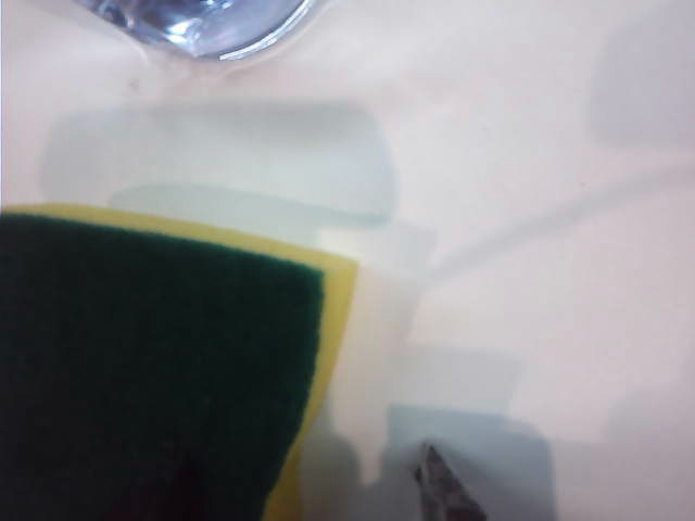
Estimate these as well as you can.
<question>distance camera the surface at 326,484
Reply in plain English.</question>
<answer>The distance between the lens and the surface at 326,484 is 10.7 cm.</answer>
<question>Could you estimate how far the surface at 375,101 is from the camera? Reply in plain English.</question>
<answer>The estimated depth of the surface at 375,101 from the camera is 10.2 cm.</answer>
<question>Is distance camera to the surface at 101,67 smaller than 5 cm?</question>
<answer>Nope</answer>
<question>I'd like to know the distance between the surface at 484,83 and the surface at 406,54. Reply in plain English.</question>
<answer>From the surface at 484,83 to the surface at 406,54 it is 1.7 cm.</answer>
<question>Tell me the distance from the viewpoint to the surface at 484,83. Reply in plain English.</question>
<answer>The estimated depth of the surface at 484,83 from the camera is 9.7 cm.</answer>
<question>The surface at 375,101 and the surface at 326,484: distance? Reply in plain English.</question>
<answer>Measured in 3D, the distance from the surface at 375,101 to the surface at 326,484 is 8.2 cm.</answer>
